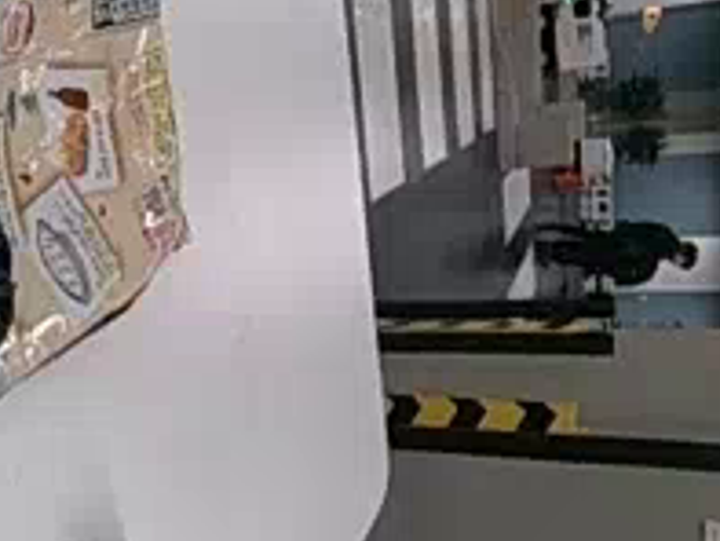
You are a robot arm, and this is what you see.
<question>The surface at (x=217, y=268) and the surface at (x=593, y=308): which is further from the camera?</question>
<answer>The surface at (x=593, y=308).</answer>
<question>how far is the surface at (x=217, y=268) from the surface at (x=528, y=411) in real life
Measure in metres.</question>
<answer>Around 2.03 m.</answer>
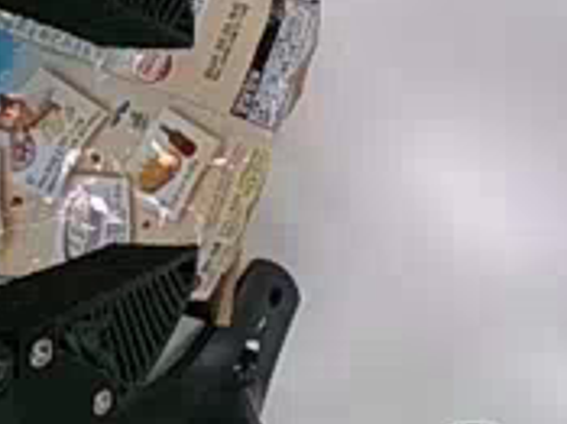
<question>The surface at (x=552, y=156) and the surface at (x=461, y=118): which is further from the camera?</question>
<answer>The surface at (x=552, y=156).</answer>
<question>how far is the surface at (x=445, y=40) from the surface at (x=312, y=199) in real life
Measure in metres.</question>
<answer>Around 0.15 m.</answer>
